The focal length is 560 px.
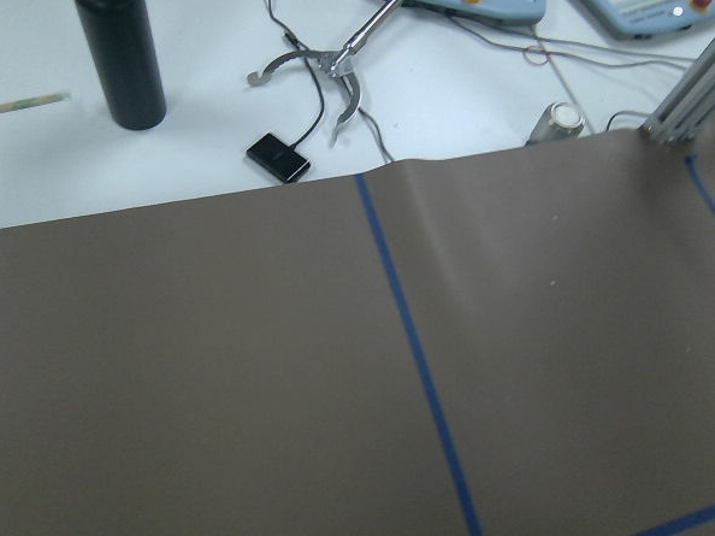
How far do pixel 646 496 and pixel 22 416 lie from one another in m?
0.468

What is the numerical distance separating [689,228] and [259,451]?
0.458m

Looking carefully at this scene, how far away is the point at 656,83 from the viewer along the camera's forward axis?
76.5 cm

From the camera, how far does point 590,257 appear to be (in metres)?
0.524

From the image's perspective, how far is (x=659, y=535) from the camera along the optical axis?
0.417 m

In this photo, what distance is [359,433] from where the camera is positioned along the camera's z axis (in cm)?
42.4

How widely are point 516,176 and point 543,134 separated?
0.120 meters

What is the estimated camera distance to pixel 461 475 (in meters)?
0.420

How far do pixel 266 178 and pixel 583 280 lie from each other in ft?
1.099

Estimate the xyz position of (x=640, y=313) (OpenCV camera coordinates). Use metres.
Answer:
(0.253, 0.041, 0.503)

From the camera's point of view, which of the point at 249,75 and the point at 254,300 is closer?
the point at 254,300

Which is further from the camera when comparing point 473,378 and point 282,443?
point 473,378

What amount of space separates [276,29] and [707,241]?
0.557 meters

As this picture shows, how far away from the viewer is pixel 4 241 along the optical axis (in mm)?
459

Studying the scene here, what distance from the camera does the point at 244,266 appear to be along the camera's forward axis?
1.557ft

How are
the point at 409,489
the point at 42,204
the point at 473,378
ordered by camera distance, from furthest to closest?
the point at 42,204
the point at 473,378
the point at 409,489

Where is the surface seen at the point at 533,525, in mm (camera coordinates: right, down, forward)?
(129, 188, 409)

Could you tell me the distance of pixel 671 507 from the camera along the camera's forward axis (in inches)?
16.79

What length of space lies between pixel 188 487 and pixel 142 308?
0.471 feet

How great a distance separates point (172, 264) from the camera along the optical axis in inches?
18.42

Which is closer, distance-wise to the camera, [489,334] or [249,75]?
[489,334]

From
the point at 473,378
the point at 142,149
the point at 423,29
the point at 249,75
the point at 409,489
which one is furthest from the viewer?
the point at 423,29

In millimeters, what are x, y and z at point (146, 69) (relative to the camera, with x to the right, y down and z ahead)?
(-215, -202, 564)
